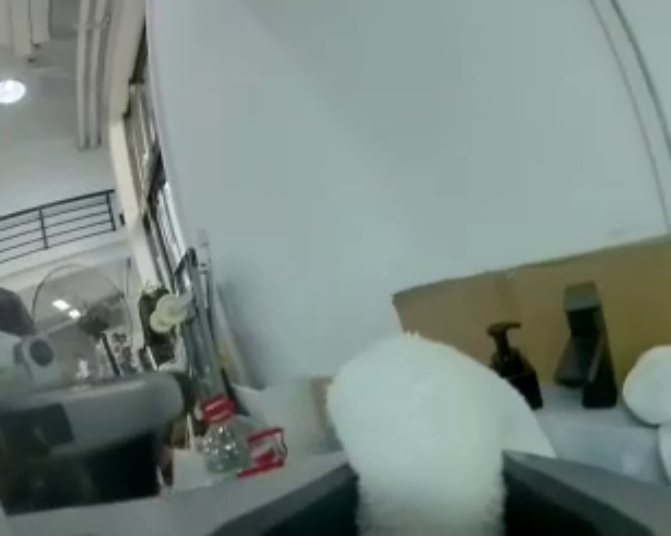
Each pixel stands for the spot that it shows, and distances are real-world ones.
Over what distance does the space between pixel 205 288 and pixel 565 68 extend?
56.29 inches

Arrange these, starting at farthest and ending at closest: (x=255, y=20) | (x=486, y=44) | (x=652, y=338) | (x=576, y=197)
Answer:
(x=255, y=20), (x=486, y=44), (x=576, y=197), (x=652, y=338)

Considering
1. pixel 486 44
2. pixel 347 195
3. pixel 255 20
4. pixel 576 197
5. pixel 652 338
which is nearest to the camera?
pixel 652 338

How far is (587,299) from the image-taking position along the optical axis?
0.298 meters

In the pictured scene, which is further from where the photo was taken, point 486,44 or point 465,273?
point 465,273

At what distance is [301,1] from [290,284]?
0.862 metres

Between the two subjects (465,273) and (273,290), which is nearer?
(465,273)

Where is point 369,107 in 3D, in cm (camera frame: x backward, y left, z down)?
(-69.3, -6.2, -35.4)

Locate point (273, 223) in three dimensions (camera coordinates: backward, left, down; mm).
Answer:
(-1147, 213, -151)

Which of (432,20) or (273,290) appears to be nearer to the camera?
(432,20)

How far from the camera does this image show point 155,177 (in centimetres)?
371.6

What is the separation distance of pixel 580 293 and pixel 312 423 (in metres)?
1.056

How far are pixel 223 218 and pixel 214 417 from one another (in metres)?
0.843

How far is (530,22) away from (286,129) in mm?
720

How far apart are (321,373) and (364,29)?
1049 mm

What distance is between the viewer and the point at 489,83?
469 mm

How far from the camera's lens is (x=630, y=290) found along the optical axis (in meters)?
0.332

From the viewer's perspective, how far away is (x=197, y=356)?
1547 mm

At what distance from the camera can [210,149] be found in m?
1.475

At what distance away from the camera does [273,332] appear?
4.573 feet

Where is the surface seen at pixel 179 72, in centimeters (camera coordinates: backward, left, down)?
(-167.6, 89.3, -104.5)

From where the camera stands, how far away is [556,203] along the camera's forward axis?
428mm

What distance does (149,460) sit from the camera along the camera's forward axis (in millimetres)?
165
